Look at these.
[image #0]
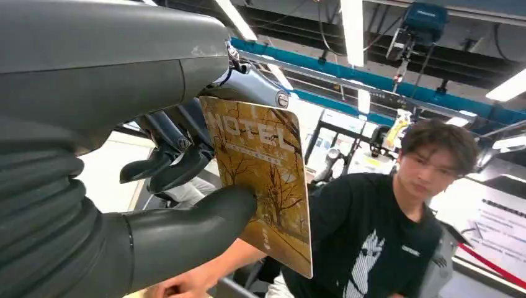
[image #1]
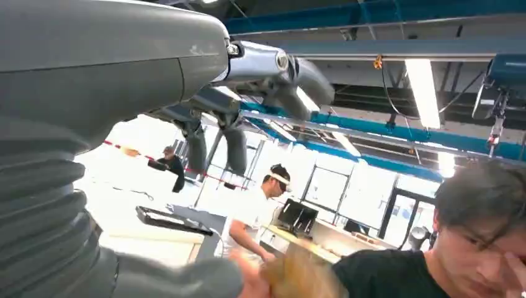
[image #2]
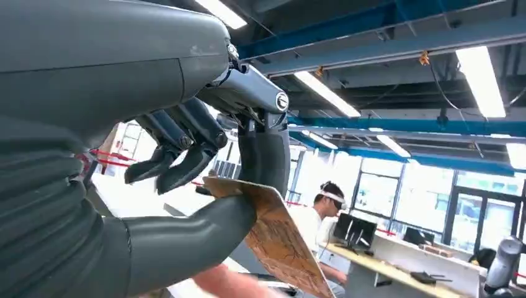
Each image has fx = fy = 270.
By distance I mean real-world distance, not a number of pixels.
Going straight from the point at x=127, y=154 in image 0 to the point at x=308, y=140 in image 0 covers 5.14 meters.
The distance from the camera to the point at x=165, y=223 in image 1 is 0.49 meters.
